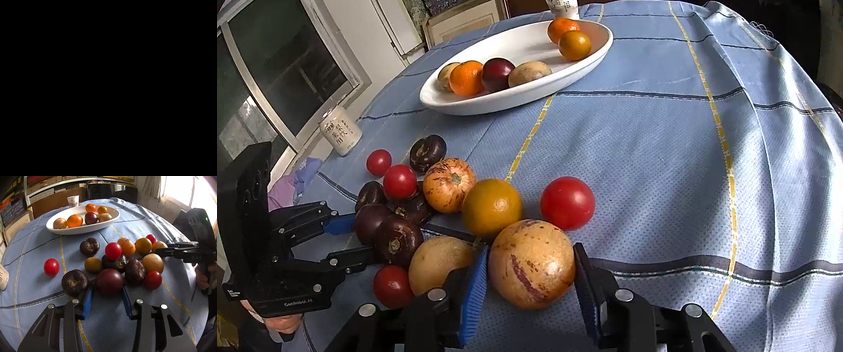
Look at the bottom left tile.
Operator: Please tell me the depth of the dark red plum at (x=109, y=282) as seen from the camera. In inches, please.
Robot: Depth: 3.9 in.
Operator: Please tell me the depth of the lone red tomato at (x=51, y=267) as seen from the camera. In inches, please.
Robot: Depth: 4.7 in.
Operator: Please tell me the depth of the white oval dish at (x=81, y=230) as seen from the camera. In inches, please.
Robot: Depth: 6.9 in.
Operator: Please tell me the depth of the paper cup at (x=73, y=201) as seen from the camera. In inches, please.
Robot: Depth: 13.5 in.
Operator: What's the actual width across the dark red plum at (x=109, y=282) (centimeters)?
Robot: Looks like 3.6 cm.
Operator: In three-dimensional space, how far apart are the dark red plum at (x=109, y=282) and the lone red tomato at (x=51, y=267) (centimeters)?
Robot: Best guess: 10.0 cm.
